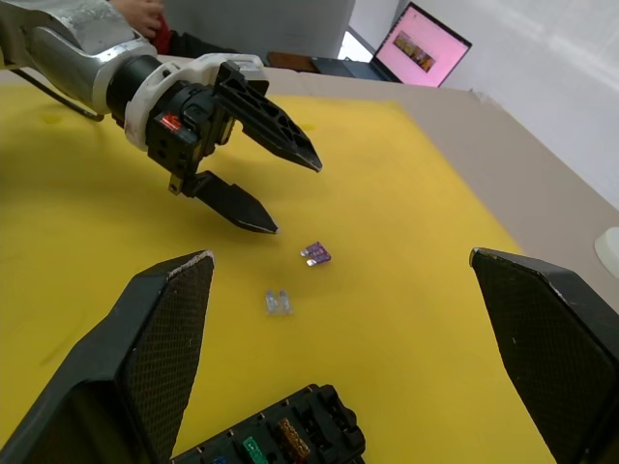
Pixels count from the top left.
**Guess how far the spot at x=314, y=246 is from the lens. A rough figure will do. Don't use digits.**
thirty centimetres

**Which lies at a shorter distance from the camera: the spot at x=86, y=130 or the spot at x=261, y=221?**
the spot at x=261, y=221

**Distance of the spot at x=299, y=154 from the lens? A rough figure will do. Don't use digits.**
twenty-four centimetres

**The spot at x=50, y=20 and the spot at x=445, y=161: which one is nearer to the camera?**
the spot at x=50, y=20

